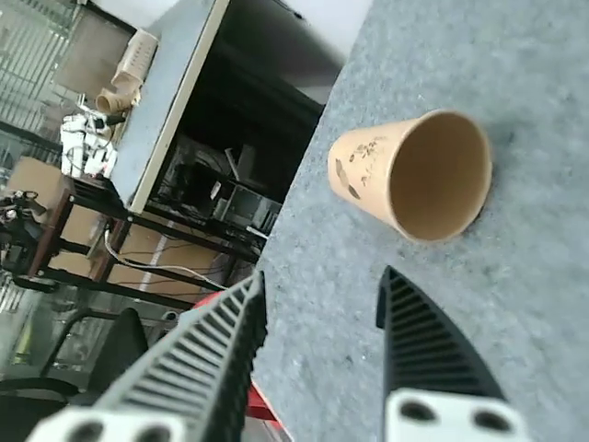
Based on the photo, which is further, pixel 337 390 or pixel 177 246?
pixel 177 246

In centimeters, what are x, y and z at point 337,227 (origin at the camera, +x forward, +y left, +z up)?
(31.6, -3.3, -0.3)

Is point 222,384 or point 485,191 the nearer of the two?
point 222,384

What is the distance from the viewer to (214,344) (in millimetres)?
95

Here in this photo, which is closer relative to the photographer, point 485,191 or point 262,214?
point 485,191

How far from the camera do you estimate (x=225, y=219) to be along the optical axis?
186.6 cm

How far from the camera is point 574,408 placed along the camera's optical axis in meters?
0.171

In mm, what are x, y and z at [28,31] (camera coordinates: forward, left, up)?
(2080, 1328, 965)

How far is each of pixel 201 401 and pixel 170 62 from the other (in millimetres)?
1188

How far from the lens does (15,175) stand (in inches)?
69.28

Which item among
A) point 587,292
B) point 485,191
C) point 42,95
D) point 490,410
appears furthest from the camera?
point 42,95

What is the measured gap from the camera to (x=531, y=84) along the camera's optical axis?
23.6 centimetres

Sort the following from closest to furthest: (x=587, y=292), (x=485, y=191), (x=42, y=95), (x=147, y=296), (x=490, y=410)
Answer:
(x=490, y=410), (x=587, y=292), (x=485, y=191), (x=147, y=296), (x=42, y=95)

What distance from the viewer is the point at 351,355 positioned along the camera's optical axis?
0.270 meters

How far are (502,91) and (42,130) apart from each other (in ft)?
8.315

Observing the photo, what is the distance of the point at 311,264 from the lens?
1.062 ft

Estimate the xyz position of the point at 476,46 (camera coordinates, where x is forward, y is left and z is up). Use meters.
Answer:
(0.275, -0.120, 0.117)

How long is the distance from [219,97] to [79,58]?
1283mm

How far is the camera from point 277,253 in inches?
14.25

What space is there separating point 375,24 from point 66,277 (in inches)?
60.16

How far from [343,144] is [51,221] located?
149.3 cm

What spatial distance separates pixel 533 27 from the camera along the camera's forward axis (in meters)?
0.247

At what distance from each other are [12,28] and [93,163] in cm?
117.3
